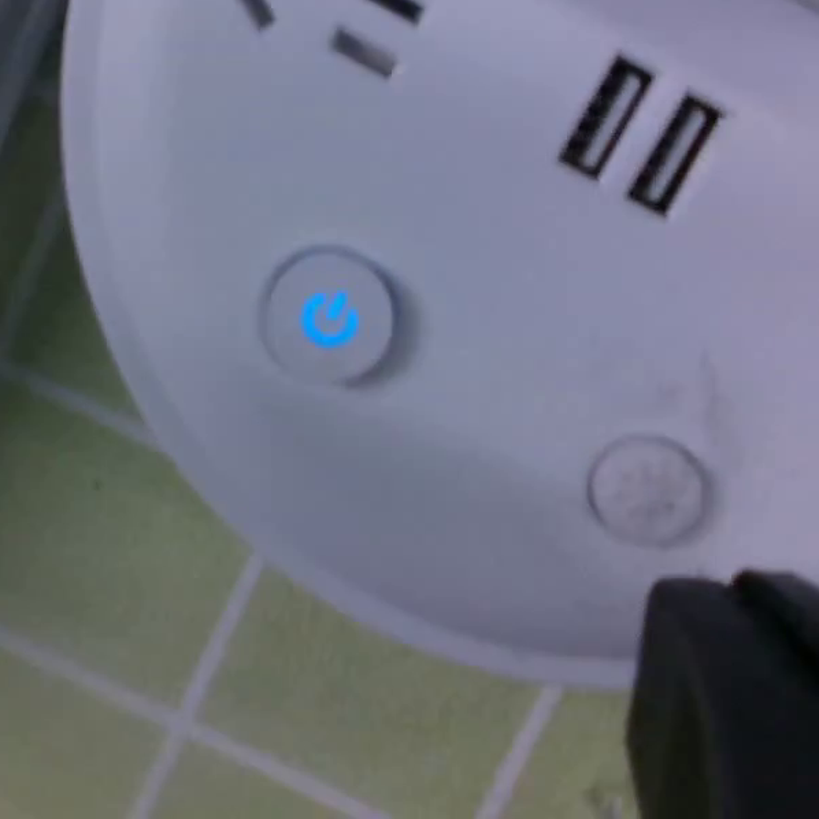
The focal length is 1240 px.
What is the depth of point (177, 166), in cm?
14.4
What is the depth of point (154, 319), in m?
0.150
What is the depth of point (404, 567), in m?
0.152
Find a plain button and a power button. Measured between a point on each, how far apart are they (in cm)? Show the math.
Plain button: at (647, 492), depth ≈ 14.4 cm
Power button: at (329, 318), depth ≈ 14.3 cm
Gap in the image plane ≈ 4.2 cm
Depth gap = 14.4 - 14.3 = 0.1 cm
Distance = √(gap in the image plane² + depth gap²) = √(4.2² + 0.1²) = 4.2 cm
